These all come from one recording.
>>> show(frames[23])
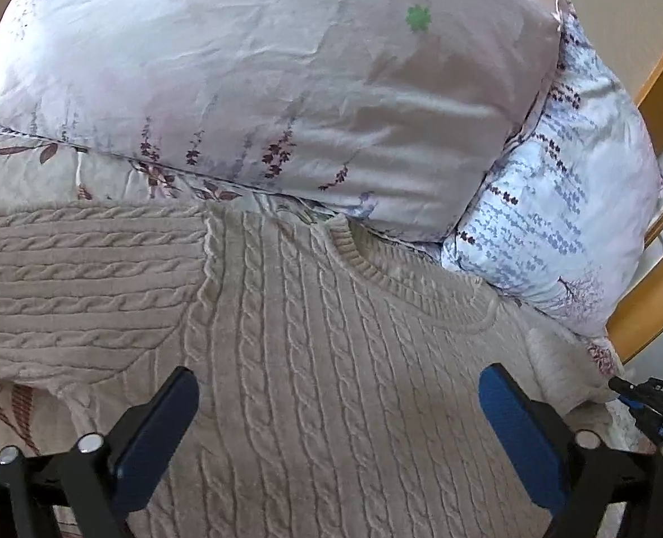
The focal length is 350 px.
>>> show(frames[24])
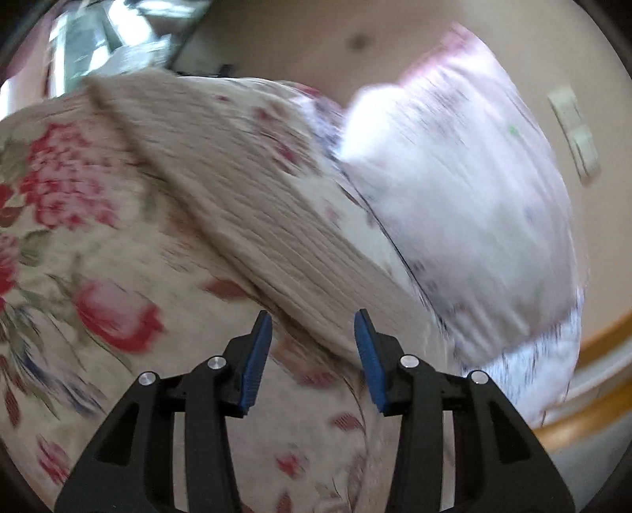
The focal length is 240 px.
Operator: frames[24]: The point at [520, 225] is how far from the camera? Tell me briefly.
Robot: Somewhere near 0.241m.
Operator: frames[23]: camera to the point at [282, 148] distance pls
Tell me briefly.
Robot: Around 0.247m.
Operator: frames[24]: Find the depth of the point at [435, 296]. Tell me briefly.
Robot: About 0.338m.
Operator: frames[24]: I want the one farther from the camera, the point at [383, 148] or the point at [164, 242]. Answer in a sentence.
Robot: The point at [383, 148] is the more distant one.
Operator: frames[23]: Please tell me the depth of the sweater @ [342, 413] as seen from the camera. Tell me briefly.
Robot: 0.181m, roughly.
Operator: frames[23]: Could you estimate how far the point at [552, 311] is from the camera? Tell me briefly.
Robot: Maybe 0.408m.
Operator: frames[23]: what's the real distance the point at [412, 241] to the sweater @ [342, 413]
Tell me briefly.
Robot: Close to 0.233m.
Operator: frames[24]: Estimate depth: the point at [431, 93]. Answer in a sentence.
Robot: It's 0.253m away.
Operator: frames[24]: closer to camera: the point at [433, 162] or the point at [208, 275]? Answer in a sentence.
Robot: The point at [208, 275] is nearer the lens.
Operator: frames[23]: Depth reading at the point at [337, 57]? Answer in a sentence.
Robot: It's roughly 0.203m from the lens.
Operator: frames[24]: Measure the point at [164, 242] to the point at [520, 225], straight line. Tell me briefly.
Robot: approx 0.385m
